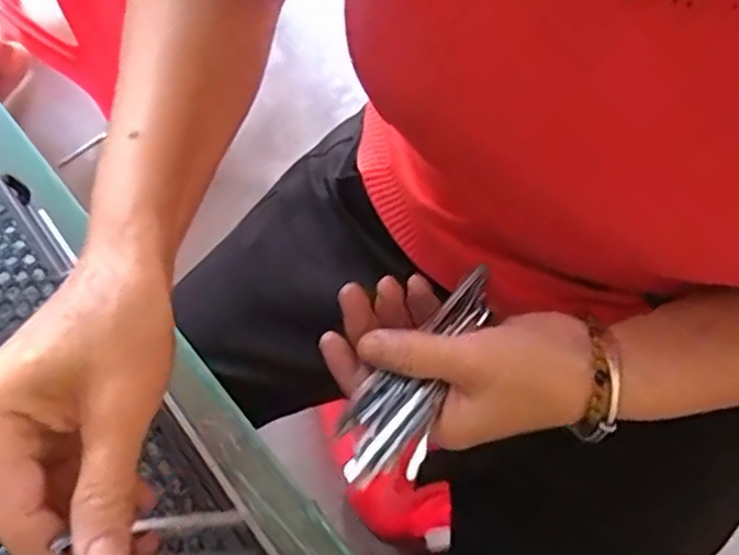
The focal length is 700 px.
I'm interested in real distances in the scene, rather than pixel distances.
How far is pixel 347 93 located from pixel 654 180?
973mm

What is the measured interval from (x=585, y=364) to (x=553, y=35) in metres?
0.148

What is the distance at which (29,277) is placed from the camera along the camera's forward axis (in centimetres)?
39.2

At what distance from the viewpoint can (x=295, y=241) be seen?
509 millimetres

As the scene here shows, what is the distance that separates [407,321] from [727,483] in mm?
288

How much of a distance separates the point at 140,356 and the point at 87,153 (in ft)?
3.435

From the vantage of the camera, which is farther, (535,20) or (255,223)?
(255,223)

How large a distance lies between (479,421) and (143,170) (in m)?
0.194

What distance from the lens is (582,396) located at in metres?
0.329

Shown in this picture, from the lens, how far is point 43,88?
1.220m

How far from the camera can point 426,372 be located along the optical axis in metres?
0.343

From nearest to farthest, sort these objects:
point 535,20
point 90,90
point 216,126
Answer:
point 535,20 < point 216,126 < point 90,90

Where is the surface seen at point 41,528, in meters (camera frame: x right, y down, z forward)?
(-0.112, 0.085, 0.235)

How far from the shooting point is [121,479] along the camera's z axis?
0.243 m

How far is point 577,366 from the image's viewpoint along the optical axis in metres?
0.331

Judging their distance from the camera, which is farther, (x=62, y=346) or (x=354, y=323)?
(x=354, y=323)

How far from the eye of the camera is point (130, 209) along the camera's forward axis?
0.922 ft

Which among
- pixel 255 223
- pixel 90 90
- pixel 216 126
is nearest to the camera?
pixel 216 126

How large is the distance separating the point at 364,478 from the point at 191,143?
177 millimetres

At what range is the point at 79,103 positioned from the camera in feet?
4.004

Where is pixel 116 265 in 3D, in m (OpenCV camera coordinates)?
(-0.098, -0.005, 0.268)

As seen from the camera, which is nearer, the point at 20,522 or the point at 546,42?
the point at 20,522

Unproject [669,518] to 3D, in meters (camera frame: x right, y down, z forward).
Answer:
(0.213, 0.171, 0.515)
